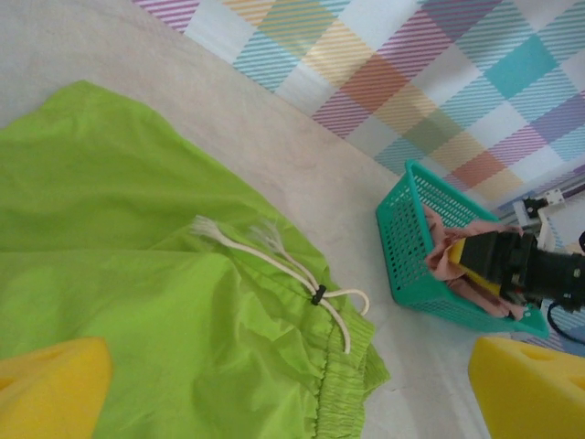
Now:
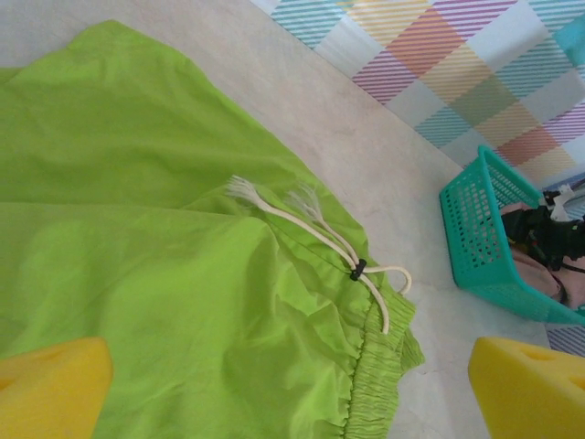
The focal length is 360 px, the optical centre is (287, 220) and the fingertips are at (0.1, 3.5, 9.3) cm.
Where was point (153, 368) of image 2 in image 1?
[123, 399]
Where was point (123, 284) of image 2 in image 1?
[94, 322]
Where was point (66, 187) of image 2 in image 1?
[40, 236]
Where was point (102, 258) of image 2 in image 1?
[74, 299]
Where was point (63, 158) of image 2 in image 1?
[37, 209]
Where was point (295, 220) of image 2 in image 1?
[256, 253]
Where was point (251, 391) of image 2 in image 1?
[219, 416]
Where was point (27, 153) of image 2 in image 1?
[4, 207]
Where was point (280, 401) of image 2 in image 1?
[246, 423]
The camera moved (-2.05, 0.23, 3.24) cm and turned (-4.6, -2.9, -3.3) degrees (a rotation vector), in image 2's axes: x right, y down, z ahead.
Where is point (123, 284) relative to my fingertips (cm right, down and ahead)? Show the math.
Same point in image 1: (94, 322)
Lens distortion: small
Without the rotation = (94, 322) rotated by (4.6, 2.9, 3.3) degrees = (116, 279)
Shift in x = 116 - 123 = -7 px, too small to triangulate
Depth ≈ 22.4 cm
Right of the camera = (x - centre x) * depth / focal length = (123 - 287) * 22.4 / 360 = -10.2 cm
Down from the camera = (y - centre y) * depth / focal length = (284 - 220) * 22.4 / 360 = 4.0 cm
Offset = (right, down, depth) - fingertips = (-10.2, 4.0, 22.4) - (0.1, 3.5, 9.3) = (-10.3, 0.5, 13.1) cm
Between the fingers? no
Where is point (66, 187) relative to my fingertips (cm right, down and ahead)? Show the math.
Same point in image 1: (40, 236)
Lens distortion: small
Without the rotation = (40, 236) rotated by (4.6, 2.9, 3.3) degrees = (66, 194)
Shift in y = 194 - 187 = 7 px, too small to triangulate
Depth ≈ 26.6 cm
Right of the camera ≈ -16.5 cm
Down from the camera ≈ -2.4 cm
Offset = (right, down, depth) - fingertips = (-16.5, -2.4, 26.6) - (0.1, 3.5, 9.3) = (-16.6, -5.9, 17.3) cm
Between the fingers? no
